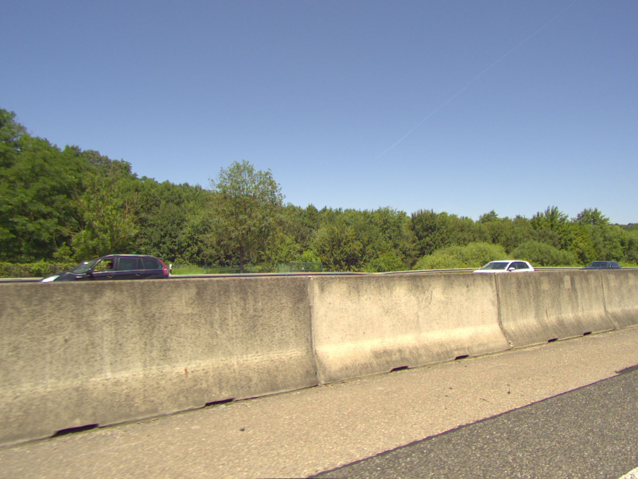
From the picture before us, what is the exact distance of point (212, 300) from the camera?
3.88 meters

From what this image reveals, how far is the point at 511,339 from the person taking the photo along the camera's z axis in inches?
250

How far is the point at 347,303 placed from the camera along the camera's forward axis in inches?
190

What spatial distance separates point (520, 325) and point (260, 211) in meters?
42.3

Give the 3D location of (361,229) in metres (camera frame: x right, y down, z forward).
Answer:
(6.12, -1.39, 57.40)

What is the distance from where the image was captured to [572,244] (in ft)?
245

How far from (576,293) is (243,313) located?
693 cm

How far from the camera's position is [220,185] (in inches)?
1745

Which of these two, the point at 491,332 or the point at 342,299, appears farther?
the point at 491,332

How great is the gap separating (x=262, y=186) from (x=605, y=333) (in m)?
37.2

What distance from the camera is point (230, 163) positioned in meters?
42.7

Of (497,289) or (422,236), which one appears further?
(422,236)

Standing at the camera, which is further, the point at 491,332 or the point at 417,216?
the point at 417,216

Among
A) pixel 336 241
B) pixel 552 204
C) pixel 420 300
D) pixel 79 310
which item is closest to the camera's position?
pixel 79 310

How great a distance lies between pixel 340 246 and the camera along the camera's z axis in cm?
5474

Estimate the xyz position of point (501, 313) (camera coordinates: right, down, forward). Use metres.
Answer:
(2.92, 1.15, 6.47)

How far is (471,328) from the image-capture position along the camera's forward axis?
602 cm

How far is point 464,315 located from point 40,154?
58.9 m

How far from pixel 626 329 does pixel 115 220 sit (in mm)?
26483

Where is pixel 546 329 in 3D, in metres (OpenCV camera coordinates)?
(3.88, 1.48, 6.92)

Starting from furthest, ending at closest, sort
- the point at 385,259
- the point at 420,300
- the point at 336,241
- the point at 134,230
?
the point at 336,241 → the point at 385,259 → the point at 134,230 → the point at 420,300

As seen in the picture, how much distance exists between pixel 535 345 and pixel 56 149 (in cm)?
6499

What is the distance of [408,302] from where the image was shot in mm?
5412
